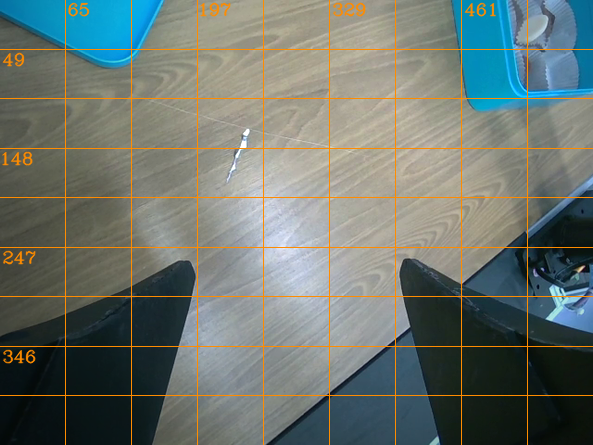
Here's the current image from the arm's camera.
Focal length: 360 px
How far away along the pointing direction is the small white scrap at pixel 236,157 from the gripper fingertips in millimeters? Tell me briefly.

About 149 mm.

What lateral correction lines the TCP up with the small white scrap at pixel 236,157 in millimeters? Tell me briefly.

Close to 49 mm left.

